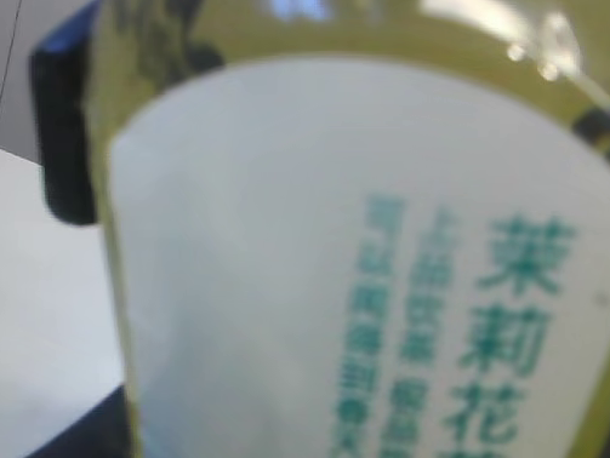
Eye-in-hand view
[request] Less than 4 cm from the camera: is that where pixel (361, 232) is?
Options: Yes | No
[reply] No
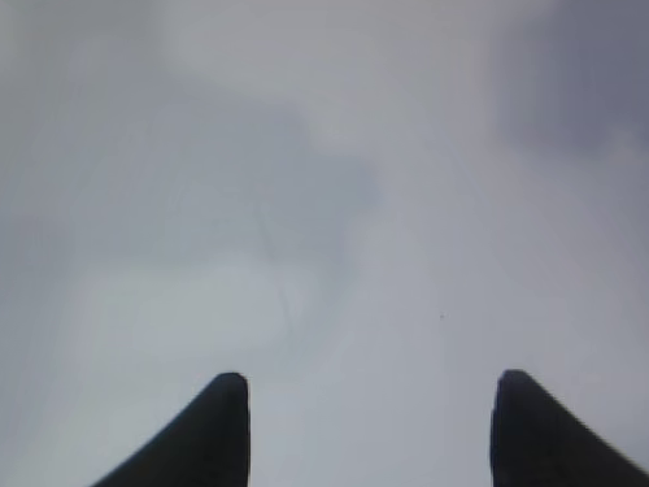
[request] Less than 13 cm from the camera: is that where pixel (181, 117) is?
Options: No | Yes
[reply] No
